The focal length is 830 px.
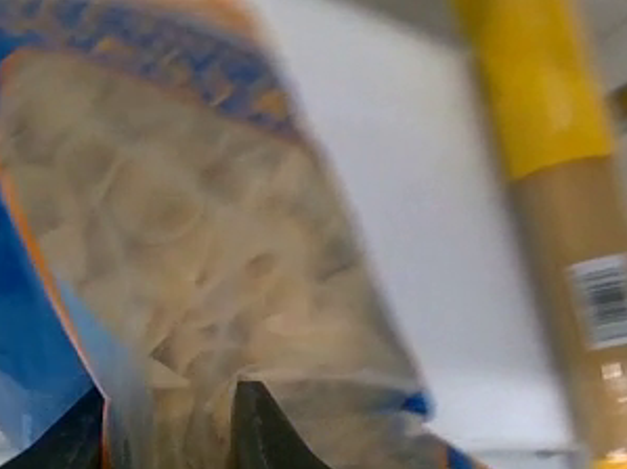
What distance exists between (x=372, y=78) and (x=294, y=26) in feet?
0.143

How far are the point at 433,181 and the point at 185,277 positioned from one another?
234 mm

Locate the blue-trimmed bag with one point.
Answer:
[154,212]

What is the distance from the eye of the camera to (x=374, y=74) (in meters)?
0.372

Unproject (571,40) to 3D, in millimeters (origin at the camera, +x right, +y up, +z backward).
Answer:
(119, 90, -408)

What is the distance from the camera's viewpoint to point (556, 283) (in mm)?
378

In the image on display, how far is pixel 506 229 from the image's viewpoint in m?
0.393

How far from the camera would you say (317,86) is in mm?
342

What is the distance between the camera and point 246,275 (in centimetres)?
16.0

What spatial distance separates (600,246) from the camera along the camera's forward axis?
376mm

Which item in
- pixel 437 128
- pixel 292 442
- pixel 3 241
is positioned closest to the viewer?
pixel 292 442

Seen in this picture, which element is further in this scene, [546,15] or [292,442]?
[546,15]

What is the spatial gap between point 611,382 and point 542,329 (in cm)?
3.7

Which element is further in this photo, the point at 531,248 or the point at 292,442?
the point at 531,248

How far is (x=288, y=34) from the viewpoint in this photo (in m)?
0.343

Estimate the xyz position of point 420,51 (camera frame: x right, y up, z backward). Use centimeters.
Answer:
(4.9, 8.6, -40.5)

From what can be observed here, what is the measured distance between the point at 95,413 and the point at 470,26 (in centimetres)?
35.8

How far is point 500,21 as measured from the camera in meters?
0.418
